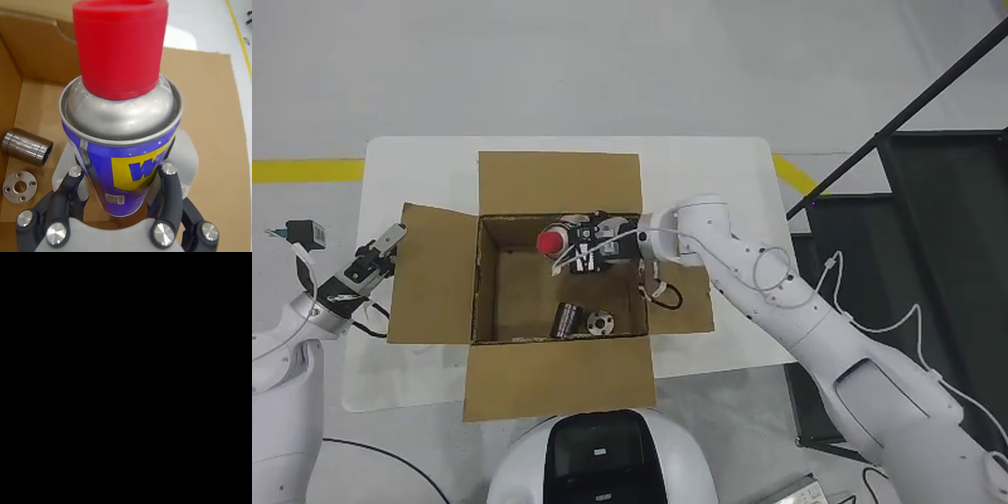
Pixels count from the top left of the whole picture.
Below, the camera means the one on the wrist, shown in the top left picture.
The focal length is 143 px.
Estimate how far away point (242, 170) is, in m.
0.178
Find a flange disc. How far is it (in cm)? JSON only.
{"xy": [19, 186], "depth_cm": 25.8}
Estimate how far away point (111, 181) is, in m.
0.086
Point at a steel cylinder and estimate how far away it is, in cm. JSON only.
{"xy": [25, 147], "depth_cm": 23.2}
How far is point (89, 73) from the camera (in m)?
0.066
